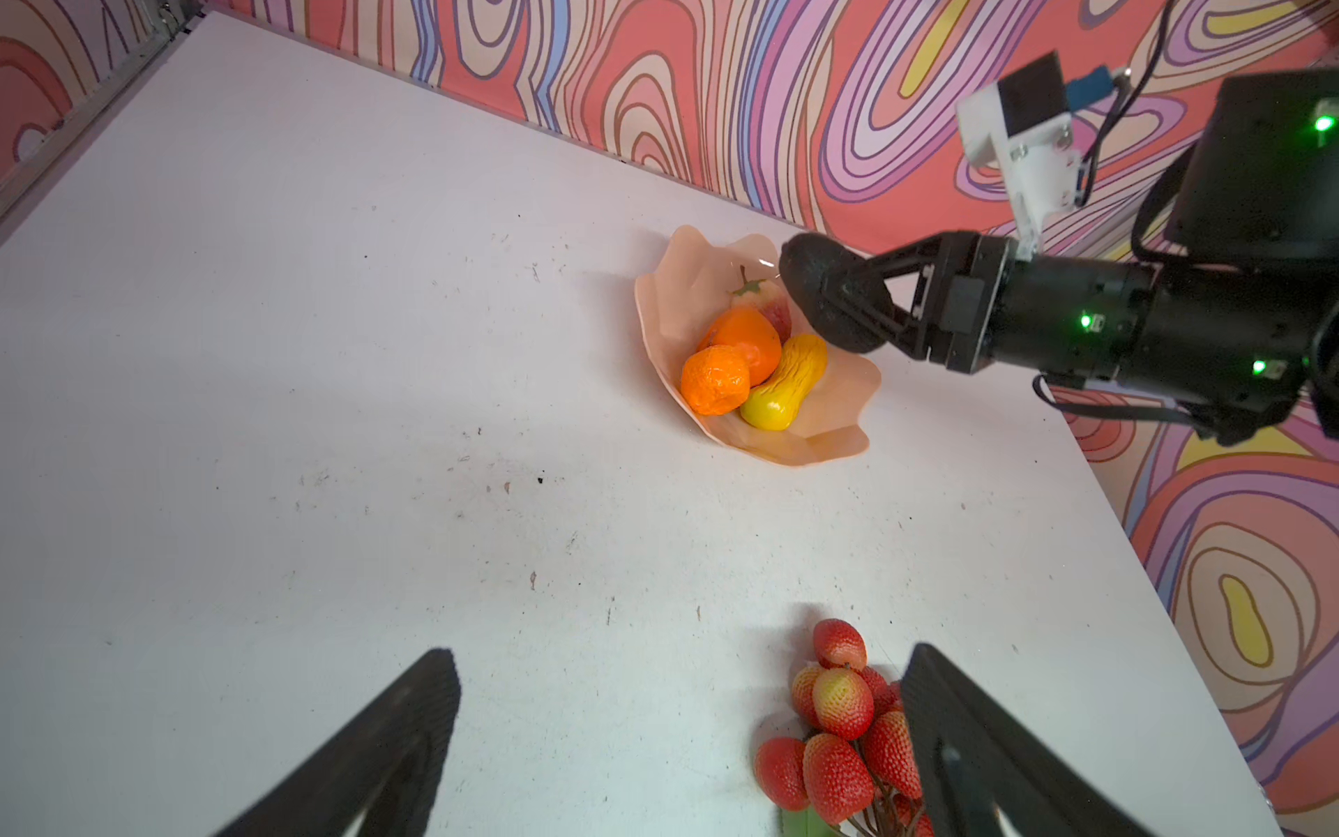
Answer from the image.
Query: How must the fruit bowl at x=685, y=291 translate in the camera frame (left/right, up/down, forward/back) to arrive where the yellow elongated fruit at x=769, y=411 is? (Unit: cm)
Result: Right by 7.3 centimeters, down by 11.0 centimeters and back by 4.5 centimeters.
Query: Would the robot find the smaller orange at x=713, y=385 too wide for its fingers, which open to 2 centimeters?
Result: Yes.
Query: What is the camera-frame offset (left/right, up/down, forward/back) of the smaller orange at x=713, y=385 relative to the yellow elongated fruit at x=769, y=411? (Unit: cm)
Result: Left by 5.3 centimeters, up by 1.9 centimeters and back by 4.3 centimeters.
